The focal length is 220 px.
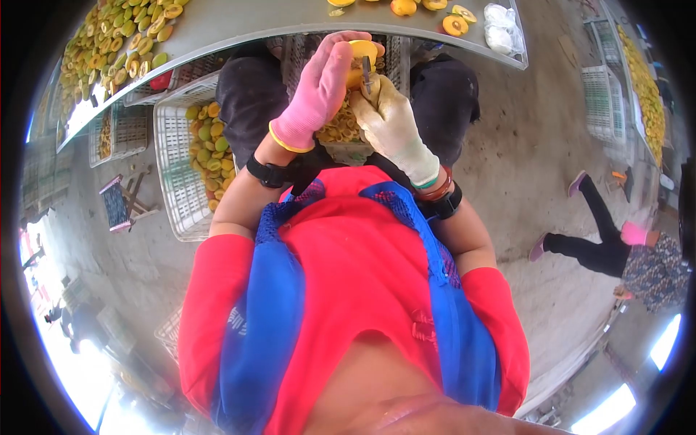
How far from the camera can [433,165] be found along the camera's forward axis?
272 mm

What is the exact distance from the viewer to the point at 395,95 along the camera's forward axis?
0.749ft

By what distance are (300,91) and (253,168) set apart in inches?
4.77

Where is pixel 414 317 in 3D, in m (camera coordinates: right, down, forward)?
(0.056, 0.101, 0.199)

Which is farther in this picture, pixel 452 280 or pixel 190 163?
pixel 190 163

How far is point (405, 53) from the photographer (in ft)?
1.615

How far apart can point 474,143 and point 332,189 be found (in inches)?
30.76

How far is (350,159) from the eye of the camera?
0.836 meters

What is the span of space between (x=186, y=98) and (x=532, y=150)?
159.5 cm

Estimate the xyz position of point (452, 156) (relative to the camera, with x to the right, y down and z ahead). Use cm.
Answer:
(19.8, -12.3, 42.5)

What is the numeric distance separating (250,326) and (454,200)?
29.1 centimetres

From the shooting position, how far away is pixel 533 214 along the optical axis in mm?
975

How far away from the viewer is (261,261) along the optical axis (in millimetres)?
195

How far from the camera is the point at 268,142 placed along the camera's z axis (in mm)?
260

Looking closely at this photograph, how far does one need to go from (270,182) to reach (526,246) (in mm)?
1366

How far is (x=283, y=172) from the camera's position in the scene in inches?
11.32

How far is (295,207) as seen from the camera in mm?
338

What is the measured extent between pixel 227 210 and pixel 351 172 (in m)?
0.237

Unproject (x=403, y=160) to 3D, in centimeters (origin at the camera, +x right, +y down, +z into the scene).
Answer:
(5.6, -6.8, 26.4)
